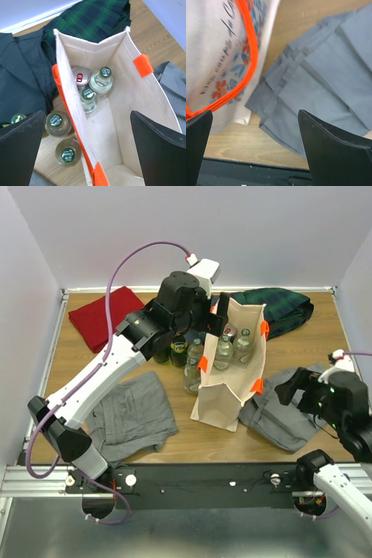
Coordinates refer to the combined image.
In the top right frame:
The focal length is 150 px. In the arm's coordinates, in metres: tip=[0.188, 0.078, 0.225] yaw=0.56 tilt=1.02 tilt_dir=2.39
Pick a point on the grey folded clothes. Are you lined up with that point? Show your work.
Grey folded clothes: at (329, 77)
Where the gripper would land if lowered vertically: (291, 111)
Error right in the picture ≈ 0.074 m
Error up in the picture ≈ 0.058 m
Picture right, in the arm's axes = (cos(yaw), sin(yaw)) = (cos(0.56), sin(0.56)) = (0.847, 0.531)
Picture up, in the arm's axes = (-sin(yaw), cos(yaw)) = (-0.531, 0.847)
Move = error right × picture right + error up × picture up = 0.074 × (0.847, 0.531) + 0.058 × (-0.531, 0.847) = (0.032, 0.088) m
Target = tip + move = (0.188, 0.078) + (0.032, 0.088) = (0.220, 0.166) m
Length of the move = √(0.032² + 0.088²) = 0.094 m
Lined up (within 0.02 m)? 0.094 ≥ 0.02, so no
